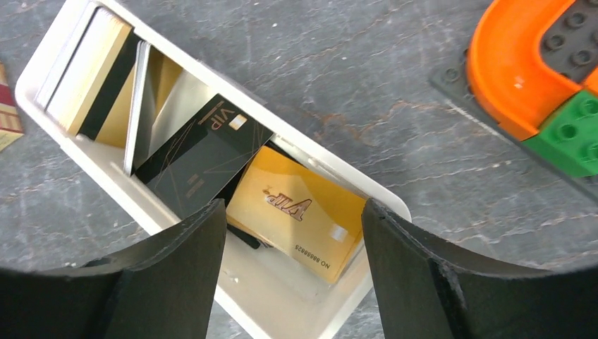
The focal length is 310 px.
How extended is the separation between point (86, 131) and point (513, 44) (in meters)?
0.274

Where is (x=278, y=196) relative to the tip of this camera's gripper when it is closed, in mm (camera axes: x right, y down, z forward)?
(-11, 0, 51)

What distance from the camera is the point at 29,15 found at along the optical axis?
31.1cm

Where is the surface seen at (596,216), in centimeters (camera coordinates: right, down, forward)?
(16.9, 2.6, 17.1)

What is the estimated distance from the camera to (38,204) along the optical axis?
11.12 inches

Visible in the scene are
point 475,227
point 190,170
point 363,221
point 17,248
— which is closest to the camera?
point 363,221

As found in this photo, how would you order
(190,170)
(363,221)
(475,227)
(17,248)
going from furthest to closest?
(17,248)
(190,170)
(475,227)
(363,221)

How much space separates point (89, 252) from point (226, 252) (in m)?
0.147

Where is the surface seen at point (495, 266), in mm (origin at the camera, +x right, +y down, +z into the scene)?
(46, 22, 70)

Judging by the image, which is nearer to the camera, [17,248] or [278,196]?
[278,196]

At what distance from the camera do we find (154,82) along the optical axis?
0.227 meters

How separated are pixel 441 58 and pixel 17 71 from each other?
395 mm

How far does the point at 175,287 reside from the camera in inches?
3.39

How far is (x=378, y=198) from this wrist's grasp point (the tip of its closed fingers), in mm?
43

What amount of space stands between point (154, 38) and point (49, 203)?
8.02 inches

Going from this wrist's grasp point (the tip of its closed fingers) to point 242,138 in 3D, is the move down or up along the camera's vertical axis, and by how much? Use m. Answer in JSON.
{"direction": "up", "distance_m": 0.039}

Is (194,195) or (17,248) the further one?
(17,248)

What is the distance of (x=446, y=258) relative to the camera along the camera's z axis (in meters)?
0.077

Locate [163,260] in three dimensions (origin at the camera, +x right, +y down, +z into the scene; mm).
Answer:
(-35, 23, 79)

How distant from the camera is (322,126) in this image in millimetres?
218

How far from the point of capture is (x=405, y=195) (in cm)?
19.8

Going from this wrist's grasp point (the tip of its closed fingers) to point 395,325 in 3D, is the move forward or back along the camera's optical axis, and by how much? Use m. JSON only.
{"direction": "back", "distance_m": 0.049}

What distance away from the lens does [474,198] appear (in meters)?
0.188

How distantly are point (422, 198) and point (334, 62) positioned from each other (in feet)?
0.370

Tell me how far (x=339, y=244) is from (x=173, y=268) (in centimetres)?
12.0

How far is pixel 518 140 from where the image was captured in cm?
17.5
